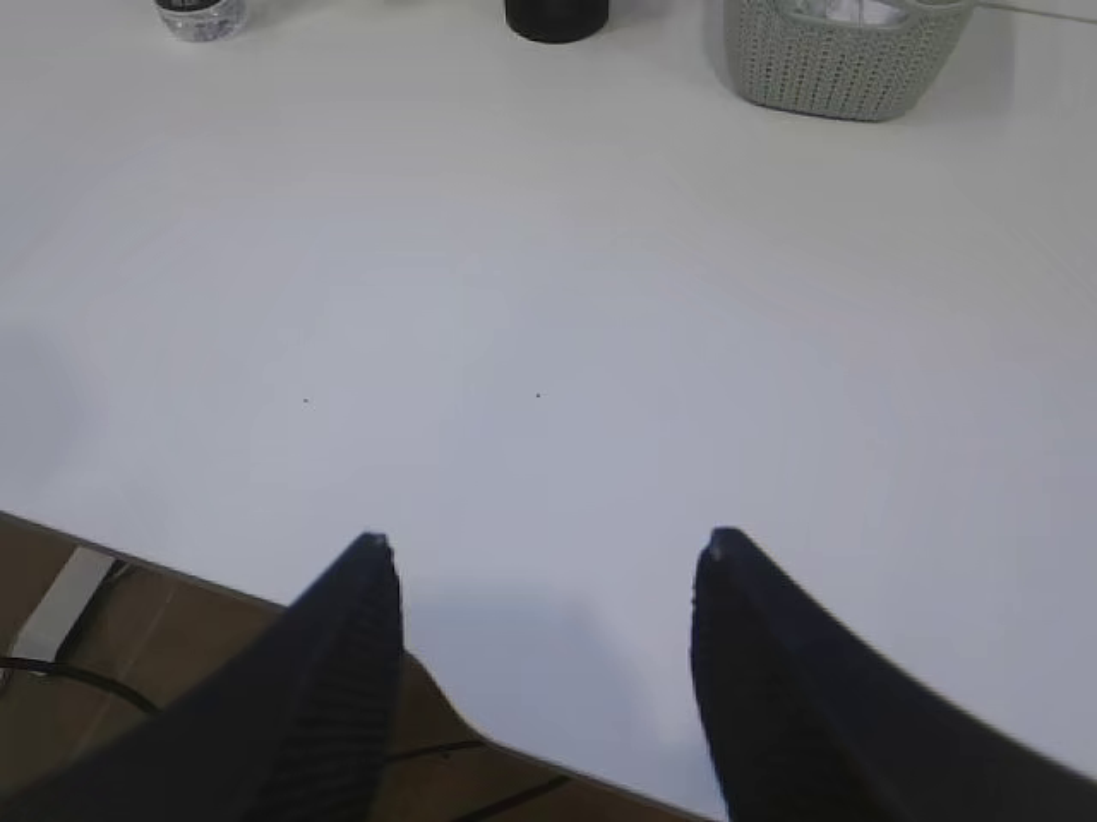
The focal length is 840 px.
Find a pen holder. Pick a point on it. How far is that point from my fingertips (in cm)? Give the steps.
Where the fingertips would meet: at (543, 554), depth ≈ 12.1 cm
Pen holder: at (794, 60), depth ≈ 52.4 cm
Ahead = object depth − fingertip depth = 52.4 − 12.1 = 40.3 cm
Right of the fingertips ≈ 15.1 cm
Down from the fingertips ≈ -22.2 cm
Total distance = √(ahead² + right² + down²) = √(40.3² + 15.1² + (-22.2)²) = 48.4 cm
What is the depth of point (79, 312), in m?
0.49
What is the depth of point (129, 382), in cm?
45.9
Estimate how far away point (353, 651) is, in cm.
9.3
